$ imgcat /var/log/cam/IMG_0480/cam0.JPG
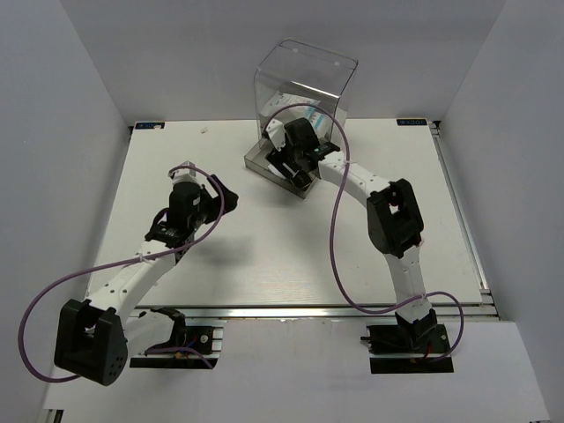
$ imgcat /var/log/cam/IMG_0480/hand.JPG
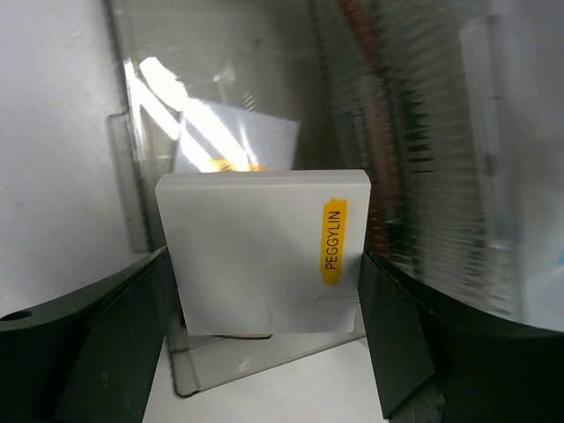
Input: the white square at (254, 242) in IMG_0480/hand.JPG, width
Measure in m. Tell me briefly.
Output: Just about 0.074 metres.
